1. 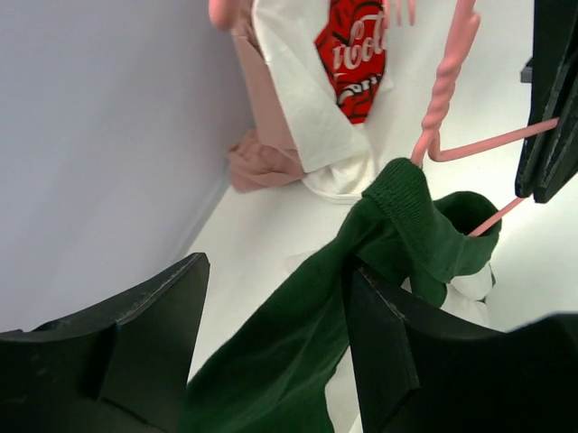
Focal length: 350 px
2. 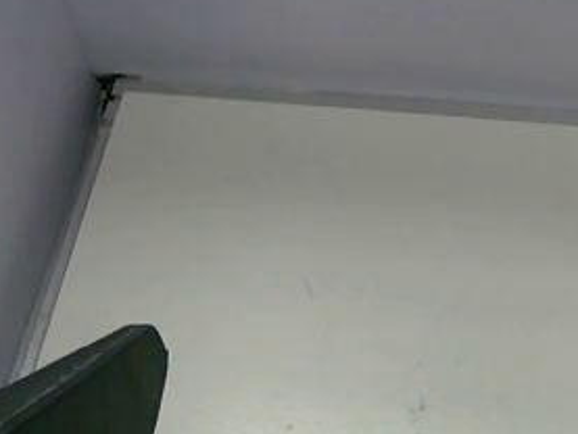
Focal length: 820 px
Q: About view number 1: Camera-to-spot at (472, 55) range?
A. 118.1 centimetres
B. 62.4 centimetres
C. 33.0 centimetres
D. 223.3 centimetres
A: B. 62.4 centimetres
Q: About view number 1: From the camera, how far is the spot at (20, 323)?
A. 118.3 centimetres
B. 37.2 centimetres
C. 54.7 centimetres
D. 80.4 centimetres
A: C. 54.7 centimetres
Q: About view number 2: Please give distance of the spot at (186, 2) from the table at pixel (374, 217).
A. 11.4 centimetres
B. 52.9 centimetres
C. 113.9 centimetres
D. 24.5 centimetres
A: D. 24.5 centimetres
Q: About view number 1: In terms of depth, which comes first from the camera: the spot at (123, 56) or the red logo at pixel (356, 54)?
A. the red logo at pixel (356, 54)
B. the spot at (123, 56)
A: B. the spot at (123, 56)
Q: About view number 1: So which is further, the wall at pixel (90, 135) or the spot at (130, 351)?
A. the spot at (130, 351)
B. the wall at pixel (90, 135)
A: B. the wall at pixel (90, 135)
